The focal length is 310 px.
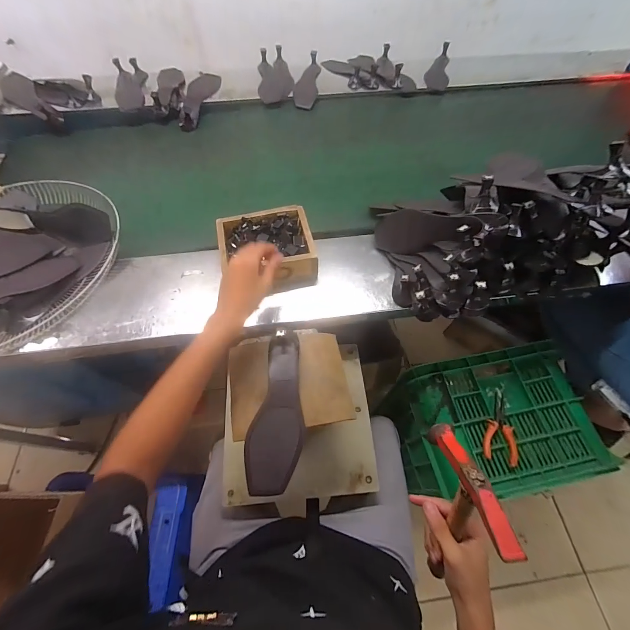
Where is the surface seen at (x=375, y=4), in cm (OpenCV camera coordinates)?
(30.6, -156.4, 156.2)

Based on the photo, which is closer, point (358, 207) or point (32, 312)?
point (32, 312)

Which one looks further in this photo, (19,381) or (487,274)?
(19,381)

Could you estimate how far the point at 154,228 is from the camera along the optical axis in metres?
0.780

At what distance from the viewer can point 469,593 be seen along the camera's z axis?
1.178ft

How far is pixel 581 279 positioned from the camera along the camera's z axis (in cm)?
69.0

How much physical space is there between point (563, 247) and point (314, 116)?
749 mm

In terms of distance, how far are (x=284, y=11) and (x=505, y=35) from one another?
1.173 metres

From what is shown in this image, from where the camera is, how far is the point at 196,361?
0.417m

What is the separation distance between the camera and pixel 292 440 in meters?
0.459

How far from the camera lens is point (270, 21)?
152.0 cm

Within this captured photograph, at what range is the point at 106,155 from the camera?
862 mm

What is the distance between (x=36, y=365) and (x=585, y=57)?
2128 mm

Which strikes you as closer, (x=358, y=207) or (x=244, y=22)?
(x=358, y=207)

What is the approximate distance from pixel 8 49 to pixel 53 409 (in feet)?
5.479

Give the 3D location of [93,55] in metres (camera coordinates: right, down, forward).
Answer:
(-1.062, -1.244, 1.490)

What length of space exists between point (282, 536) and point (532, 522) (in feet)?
3.555

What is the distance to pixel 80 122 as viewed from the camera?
908 mm

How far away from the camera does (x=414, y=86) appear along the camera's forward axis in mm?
978

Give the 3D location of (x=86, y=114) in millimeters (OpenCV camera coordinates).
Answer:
(-676, -592, 917)

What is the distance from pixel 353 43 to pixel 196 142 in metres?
1.380

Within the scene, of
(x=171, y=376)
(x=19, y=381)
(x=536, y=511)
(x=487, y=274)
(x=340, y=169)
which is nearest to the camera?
(x=171, y=376)

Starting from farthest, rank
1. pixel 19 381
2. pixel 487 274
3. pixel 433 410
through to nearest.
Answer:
pixel 19 381, pixel 433 410, pixel 487 274
